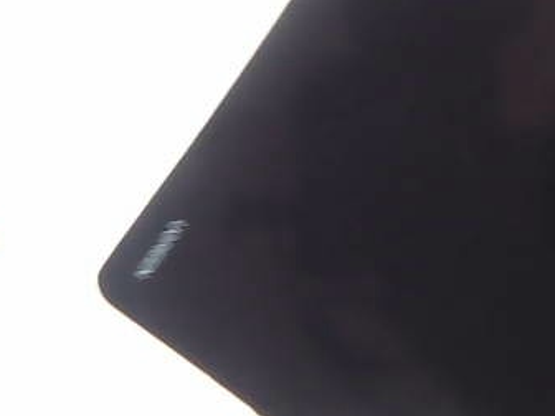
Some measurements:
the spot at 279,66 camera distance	0.41 m
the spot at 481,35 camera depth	0.38 m
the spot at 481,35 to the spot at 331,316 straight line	0.17 m
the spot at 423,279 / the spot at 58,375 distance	0.20 m
